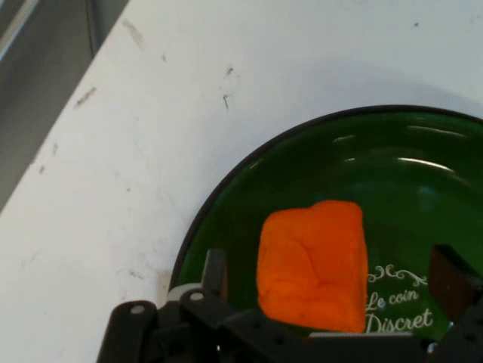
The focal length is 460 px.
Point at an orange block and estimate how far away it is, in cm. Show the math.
Location: (312, 271)
Opposite edges: (309, 326), (316, 204)
Size in pixels = √((316 − 309)² + (326 − 204)²) = 122 px
Actual size ≈ 5.5 cm
Distance from the camera = focal length × actual size ÷ size in pixels = 460 × 5.5 ÷ 122 = 20.7 cm
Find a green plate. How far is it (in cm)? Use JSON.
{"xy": [404, 162], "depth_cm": 25.0}
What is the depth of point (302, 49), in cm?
28.8
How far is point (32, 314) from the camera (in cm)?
28.4
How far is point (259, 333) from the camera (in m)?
0.11
